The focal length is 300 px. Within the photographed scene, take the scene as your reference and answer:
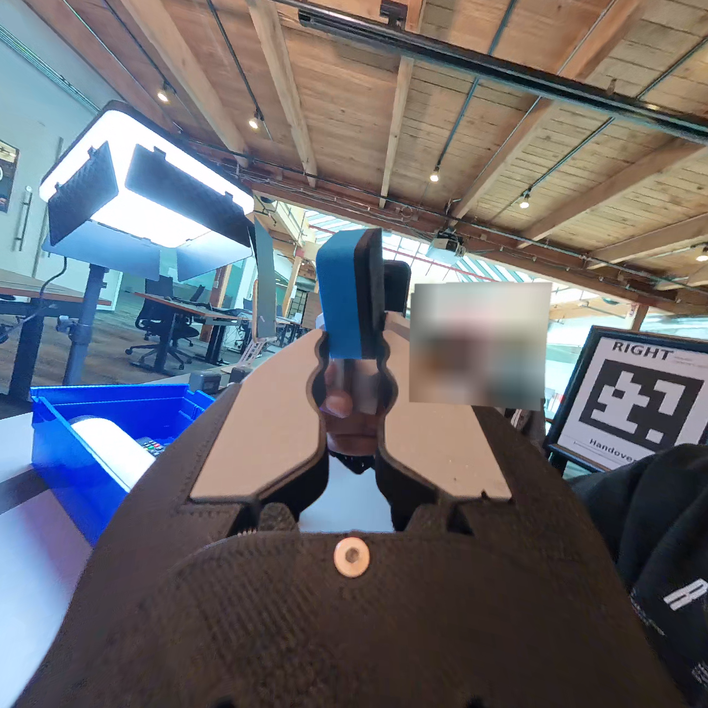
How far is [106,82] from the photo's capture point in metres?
3.86

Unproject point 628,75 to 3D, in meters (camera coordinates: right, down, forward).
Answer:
(2.084, -2.117, 2.255)

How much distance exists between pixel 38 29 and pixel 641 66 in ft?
19.61

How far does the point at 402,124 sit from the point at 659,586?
14.080 ft

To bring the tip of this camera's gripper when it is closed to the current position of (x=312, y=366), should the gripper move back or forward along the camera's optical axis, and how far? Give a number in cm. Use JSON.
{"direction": "back", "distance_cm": 4.2}

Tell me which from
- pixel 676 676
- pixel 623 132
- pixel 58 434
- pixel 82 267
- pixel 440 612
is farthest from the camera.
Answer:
pixel 82 267

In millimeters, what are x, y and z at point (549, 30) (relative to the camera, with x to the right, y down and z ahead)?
(1394, -2308, 2121)

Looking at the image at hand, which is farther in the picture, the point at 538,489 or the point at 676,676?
the point at 676,676

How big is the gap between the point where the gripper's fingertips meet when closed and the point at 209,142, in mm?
6486

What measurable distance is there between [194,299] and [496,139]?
4433 mm

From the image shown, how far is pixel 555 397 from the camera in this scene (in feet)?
15.97

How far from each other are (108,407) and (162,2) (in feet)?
14.32

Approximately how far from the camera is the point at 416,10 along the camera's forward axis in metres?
1.99

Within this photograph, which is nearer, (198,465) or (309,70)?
(198,465)

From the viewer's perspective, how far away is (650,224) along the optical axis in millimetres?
3931

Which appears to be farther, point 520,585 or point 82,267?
point 82,267

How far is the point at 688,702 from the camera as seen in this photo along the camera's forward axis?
0.695ft

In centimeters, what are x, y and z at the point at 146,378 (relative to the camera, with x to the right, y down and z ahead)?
(-201.1, 23.7, 287.5)

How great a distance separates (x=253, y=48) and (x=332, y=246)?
14.182 ft

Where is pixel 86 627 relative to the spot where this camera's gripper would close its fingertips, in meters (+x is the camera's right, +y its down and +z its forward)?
(-0.040, 0.051, -0.099)

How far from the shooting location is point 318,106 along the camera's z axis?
11.561 feet

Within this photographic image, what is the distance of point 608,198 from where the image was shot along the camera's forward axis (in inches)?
129.27

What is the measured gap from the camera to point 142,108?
170.25 inches

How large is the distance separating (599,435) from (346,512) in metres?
0.56

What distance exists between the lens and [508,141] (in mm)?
3118

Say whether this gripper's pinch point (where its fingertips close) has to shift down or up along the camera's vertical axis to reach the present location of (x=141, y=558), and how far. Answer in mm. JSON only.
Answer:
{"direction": "down", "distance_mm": 46}

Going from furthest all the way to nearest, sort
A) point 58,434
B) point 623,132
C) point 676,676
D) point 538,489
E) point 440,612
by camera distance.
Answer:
point 623,132 → point 58,434 → point 676,676 → point 538,489 → point 440,612
